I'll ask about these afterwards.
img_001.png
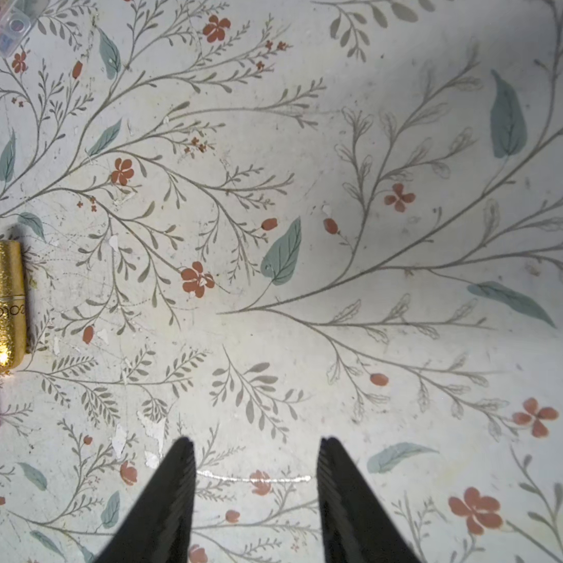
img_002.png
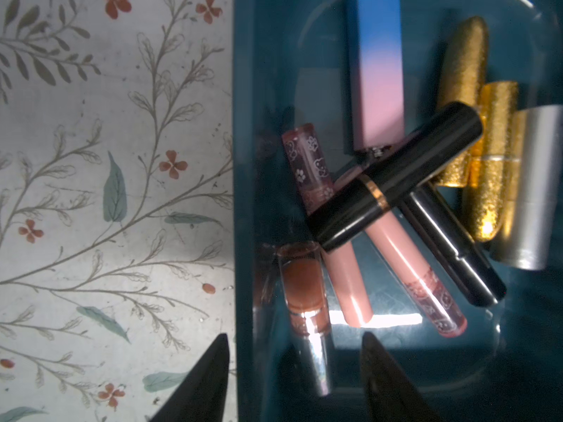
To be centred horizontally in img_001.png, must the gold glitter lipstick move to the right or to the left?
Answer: Right
